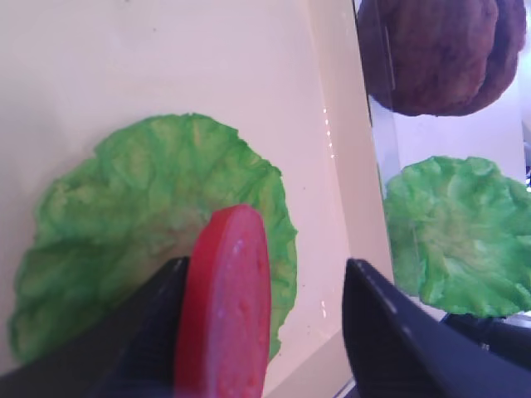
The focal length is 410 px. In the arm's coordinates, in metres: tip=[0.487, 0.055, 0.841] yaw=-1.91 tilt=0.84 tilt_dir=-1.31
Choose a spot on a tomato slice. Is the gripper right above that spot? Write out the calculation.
Tomato slice: at (227, 306)
Spot straight below the gripper: (190, 260)
Error right in the image ~ -0.017 m (measured parallel to the ground, though from here the point appears right of the landing spot)
Error up in the image ~ -0.006 m
Image right, in the arm's axes = (cos(yaw), sin(yaw)) = (cos(-1.91), sin(-1.91)) = (-0.333, -0.943)
Image up, in the arm's axes = (-sin(yaw), cos(yaw)) = (0.943, -0.333)
Move = error right * image right + error up * image up = -0.017 * (-0.333, -0.943) + (-0.006) * (0.943, -0.333) = (0.000, 0.018) m
New position = tip + move = (0.487, 0.055) + (0.000, 0.018) = (0.487, 0.073) m
Distance to move = sqrt(0.000**2 + 0.018**2) = 0.018 m
Lined up (within 0.02 m)? 0.018 < 0.02, so yes
